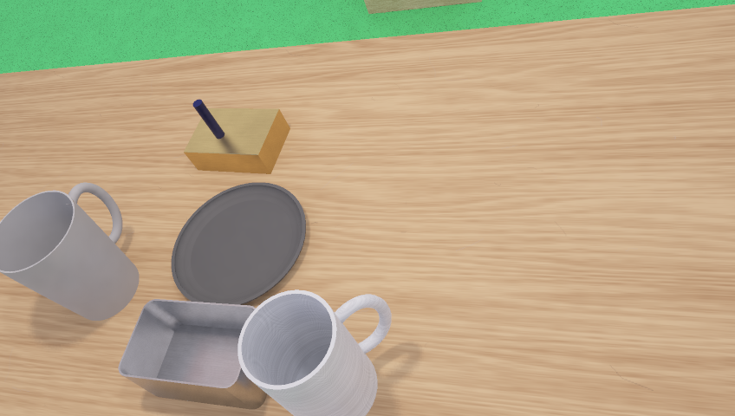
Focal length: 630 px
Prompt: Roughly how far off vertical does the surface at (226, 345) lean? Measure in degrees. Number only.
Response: 90

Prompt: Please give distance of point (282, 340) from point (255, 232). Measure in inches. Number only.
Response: 7

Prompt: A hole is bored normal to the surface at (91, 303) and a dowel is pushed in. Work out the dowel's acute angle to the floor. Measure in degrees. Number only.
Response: 5

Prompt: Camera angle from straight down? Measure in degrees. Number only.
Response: 39

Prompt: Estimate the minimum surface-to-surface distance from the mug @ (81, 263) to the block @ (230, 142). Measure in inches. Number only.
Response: 4

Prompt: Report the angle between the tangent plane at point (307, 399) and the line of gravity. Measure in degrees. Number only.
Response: 0

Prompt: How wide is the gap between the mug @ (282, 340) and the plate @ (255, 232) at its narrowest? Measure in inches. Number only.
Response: 3

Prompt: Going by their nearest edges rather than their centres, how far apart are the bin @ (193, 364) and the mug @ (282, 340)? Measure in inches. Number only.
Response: 1

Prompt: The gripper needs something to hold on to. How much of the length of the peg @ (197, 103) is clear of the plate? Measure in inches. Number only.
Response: 2

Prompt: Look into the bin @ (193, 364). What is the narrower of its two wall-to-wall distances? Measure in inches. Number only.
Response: 3

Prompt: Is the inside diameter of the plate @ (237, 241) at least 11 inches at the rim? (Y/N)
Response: N

